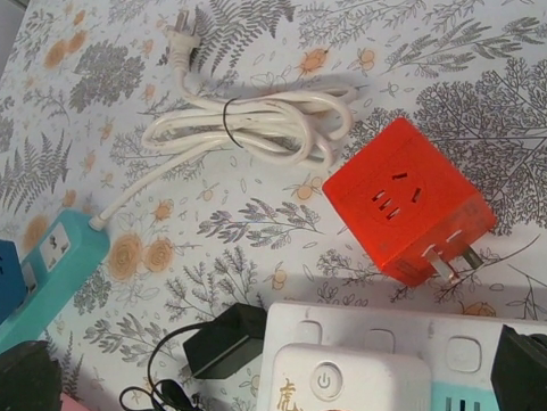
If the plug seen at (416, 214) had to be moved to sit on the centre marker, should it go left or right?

left

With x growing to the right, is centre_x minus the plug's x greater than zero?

no

